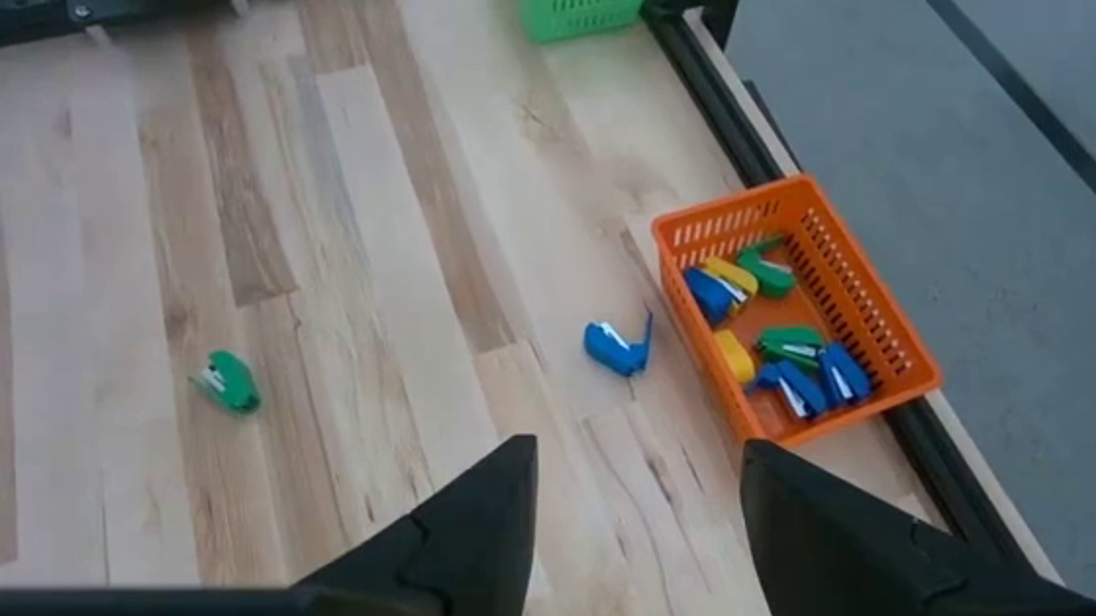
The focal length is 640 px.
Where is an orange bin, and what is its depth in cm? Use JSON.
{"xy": [840, 301], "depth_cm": 39.9}
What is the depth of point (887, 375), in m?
0.378
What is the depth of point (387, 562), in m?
0.063
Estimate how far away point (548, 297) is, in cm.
42.1
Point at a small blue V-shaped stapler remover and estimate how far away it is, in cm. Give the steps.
Position in the image: (622, 354)
Endpoints: (585, 345), (649, 345)
Apparent span = 649 - 585 = 64 px
Real span ≈ 4.0 cm
Distance from the camera = focal length × real span / apparent span = 640 × 4.0 / 64 = 40.0 cm
